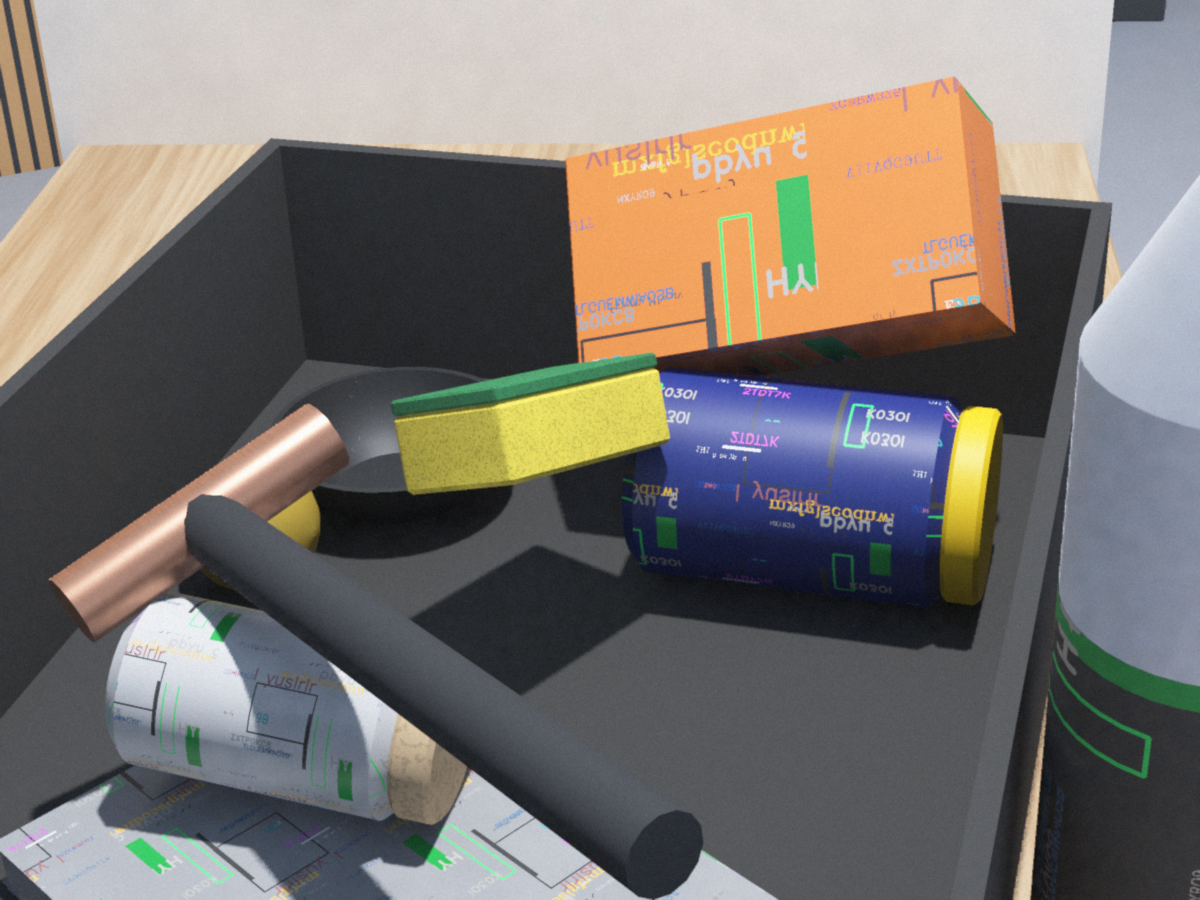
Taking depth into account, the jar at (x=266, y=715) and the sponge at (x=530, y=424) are 15 centimeters apart.
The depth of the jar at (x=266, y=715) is 69 centimeters.
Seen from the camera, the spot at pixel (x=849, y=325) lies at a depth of 82 centimeters.
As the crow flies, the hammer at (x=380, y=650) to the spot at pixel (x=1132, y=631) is 22 centimeters.
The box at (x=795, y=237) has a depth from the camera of 83 centimeters.
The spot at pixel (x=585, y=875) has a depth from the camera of 69 centimeters.
